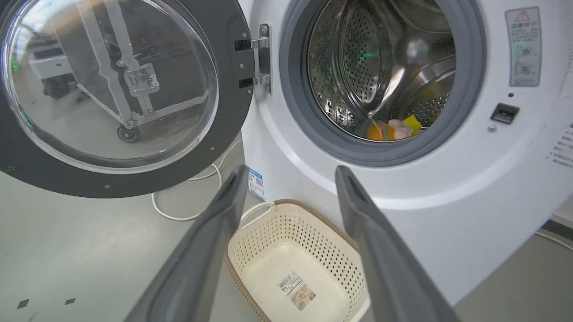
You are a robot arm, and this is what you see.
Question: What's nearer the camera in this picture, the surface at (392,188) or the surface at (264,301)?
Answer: The surface at (392,188)

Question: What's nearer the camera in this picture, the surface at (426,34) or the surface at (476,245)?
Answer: The surface at (476,245)

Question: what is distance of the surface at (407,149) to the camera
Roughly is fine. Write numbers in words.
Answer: Thirty-five centimetres

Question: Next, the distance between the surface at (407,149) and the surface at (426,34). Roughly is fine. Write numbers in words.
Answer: Forty-one centimetres

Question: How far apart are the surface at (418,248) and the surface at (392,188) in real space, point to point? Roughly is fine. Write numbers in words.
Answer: Twelve centimetres

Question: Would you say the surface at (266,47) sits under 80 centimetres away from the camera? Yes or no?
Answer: Yes

